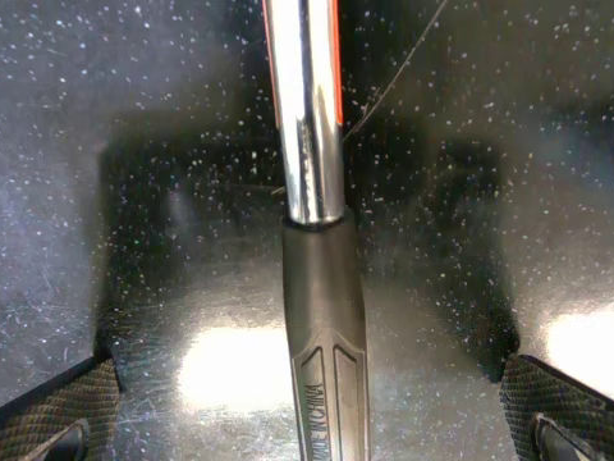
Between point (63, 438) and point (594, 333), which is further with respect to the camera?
point (594, 333)

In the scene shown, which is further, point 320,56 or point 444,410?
point 444,410

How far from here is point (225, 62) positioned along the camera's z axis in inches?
2.77

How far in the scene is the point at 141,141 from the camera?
0.08 metres

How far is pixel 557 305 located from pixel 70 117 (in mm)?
107

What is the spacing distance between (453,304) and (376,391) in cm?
3.0

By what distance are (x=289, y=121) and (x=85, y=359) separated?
73mm

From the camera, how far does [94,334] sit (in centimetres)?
9.4

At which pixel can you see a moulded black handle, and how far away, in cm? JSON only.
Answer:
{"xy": [325, 334], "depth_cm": 7.9}

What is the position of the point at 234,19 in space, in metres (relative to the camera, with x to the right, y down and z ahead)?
(-0.012, -0.034, 0.068)

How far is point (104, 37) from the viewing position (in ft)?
0.22

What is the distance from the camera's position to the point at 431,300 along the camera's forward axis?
9.2 centimetres

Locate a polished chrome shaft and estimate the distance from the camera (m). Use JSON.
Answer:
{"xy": [307, 117], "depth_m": 0.067}

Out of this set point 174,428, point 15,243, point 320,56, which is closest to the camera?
point 320,56

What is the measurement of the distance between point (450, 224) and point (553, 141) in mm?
24

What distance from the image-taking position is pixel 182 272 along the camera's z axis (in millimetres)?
87

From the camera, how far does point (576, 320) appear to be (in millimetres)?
96

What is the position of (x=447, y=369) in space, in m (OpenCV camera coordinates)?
(0.034, 0.034, 0.101)

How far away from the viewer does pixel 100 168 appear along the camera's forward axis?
0.08 meters
